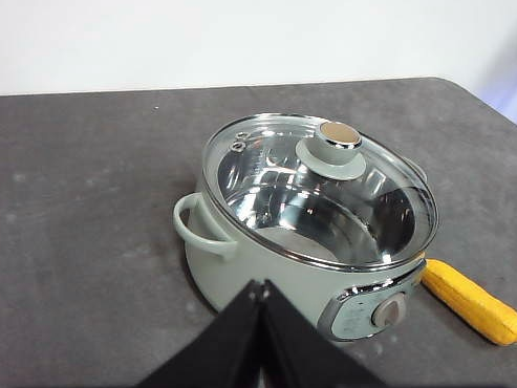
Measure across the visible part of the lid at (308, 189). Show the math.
Actual span ≈ 23.5 cm
Edges: (203, 163), (436, 221)
Apparent span = √((436 − 203)² + (221 − 163)²) = 240 px
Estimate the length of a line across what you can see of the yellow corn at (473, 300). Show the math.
Actual span ≈ 3.9 cm
Edges: (462, 317), (482, 289)
Apparent span = √((482 − 462)² + (317 − 289)²) = 34 px
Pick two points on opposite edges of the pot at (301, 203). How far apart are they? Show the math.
Actual span ≈ 21.5 cm
Edges: (193, 193), (424, 255)
Apparent span = √((424 − 193)² + (255 − 193)²) = 239 px
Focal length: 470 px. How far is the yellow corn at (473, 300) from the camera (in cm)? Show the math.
Distance = focal length × actual span / apparent span = 470 × 3.9 / 34 = 53.9 cm
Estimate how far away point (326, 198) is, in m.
0.559
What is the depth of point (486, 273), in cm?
63.1
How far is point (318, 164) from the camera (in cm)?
44.2
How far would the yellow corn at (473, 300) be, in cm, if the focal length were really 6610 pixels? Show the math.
Distance = focal length × actual span / apparent span = 6610 × 3.9 / 34 = 758.2 cm
